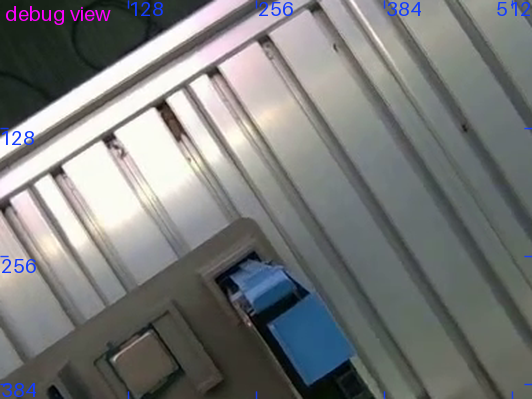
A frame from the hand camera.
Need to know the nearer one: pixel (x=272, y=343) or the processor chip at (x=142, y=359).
pixel (x=272, y=343)
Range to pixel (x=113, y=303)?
about 13.3 in
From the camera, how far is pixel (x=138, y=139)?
about 13.8 in
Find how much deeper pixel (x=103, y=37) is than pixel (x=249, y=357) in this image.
about 33.7 in
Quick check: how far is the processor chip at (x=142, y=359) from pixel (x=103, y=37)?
about 40.3 in
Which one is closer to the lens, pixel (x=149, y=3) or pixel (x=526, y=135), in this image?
pixel (x=526, y=135)
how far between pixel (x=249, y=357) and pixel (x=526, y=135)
about 9.2 in
